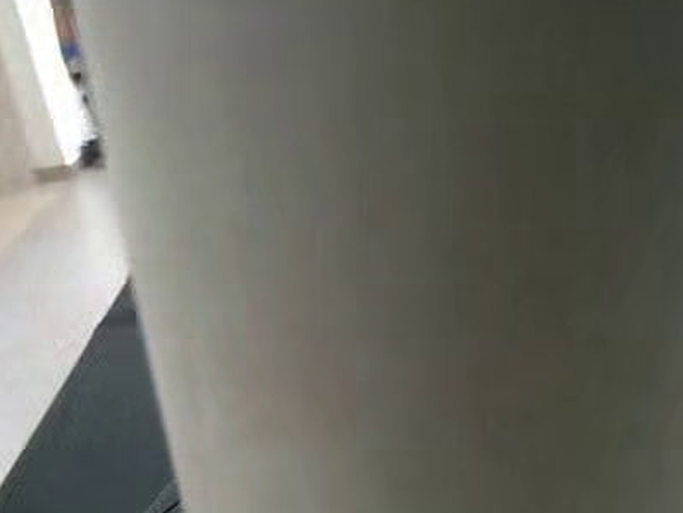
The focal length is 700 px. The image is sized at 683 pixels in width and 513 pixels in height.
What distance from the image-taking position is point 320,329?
0.150 ft

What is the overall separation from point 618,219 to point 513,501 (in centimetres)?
2.1

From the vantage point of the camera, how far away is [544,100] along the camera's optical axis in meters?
0.040

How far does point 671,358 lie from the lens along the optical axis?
0.045 metres

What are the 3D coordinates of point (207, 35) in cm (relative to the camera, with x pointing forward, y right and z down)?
(4.1, -0.8, -1.2)

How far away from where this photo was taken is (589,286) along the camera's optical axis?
0.043 m

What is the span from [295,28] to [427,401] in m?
0.024

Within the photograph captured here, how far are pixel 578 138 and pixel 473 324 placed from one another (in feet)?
0.042

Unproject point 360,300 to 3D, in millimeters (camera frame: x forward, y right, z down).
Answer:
(44, 1, 3)

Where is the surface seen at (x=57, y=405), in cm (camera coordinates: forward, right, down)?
(39.1, -15.8, 8.4)

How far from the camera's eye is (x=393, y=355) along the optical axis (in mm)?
45

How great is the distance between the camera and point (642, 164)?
41mm

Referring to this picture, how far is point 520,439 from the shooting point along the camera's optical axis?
1.83 inches

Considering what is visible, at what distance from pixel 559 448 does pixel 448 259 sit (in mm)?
16

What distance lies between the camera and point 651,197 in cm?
4.1

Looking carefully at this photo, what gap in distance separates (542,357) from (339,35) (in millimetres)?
23

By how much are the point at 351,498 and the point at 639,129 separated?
31mm

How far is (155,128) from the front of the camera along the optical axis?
0.045 meters
